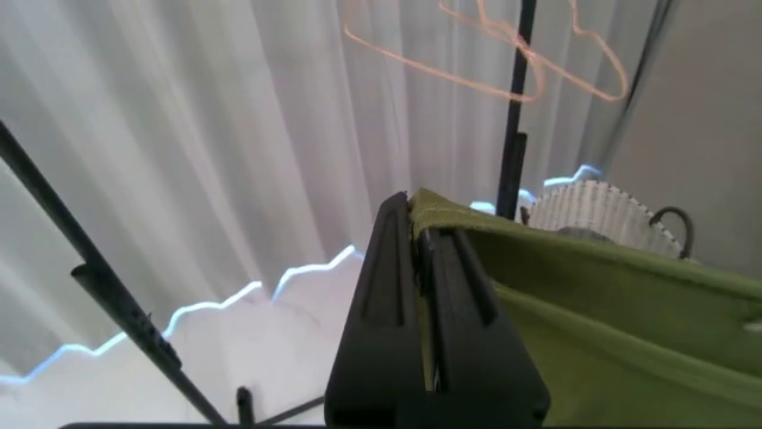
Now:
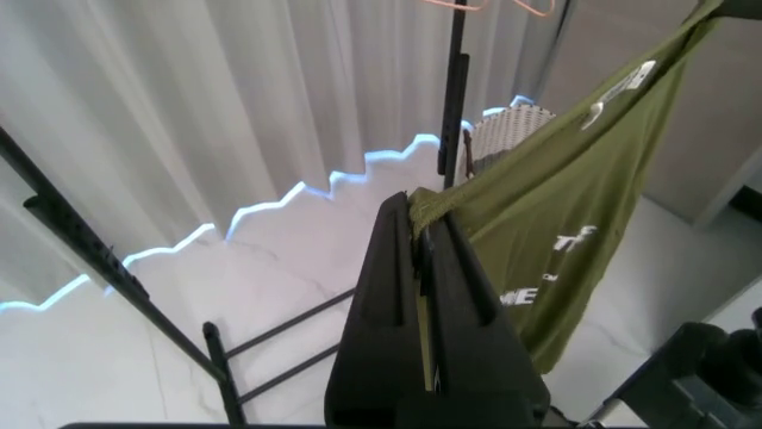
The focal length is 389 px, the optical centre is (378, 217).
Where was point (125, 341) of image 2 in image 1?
[162, 398]
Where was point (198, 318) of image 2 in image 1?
[233, 382]
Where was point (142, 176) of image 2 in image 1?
[199, 234]
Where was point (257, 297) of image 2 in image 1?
[295, 364]
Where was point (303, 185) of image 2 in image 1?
[352, 248]
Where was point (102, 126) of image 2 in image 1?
[169, 187]
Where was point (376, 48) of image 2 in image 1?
[433, 118]
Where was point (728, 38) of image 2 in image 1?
out of view
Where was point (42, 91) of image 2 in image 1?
[122, 154]
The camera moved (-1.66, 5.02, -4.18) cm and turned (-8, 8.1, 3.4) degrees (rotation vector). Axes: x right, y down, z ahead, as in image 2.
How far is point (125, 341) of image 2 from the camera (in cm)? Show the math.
Same point in image 1: (162, 398)
Lens distortion: small
With the camera's turn undone = (162, 398) rotated by (8, -8.1, -3.4) degrees = (109, 363)
Disparity in y = 363 - 341 = 22 px
Pixels from centre = 363 - 217 = 146 px
Depth = (focal length · move down - pixels from centre · move ahead) / disparity = (389 · 5.02 - 146 · (-4.18)) / 22 = (1952.78 - (-610.28)) / 22 = 2563.06 / 22 = 116.5 cm
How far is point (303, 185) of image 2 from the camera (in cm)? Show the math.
Same point in image 1: (352, 248)
Lens distortion: small
With the camera's turn undone = (352, 248) rotated by (8, -8.1, -3.4) degrees = (296, 197)
Disparity in y = 197 - 185 = 12 px
Pixels from centre = 197 - 217 = -20 px
Depth = (focal length · move down - pixels from centre · move ahead) / disparity = (389 · 5.02 - (-20) · (-4.18)) / 12 = (1952.78 - 83.6) / 12 = 1869.18 / 12 = 155.8 cm
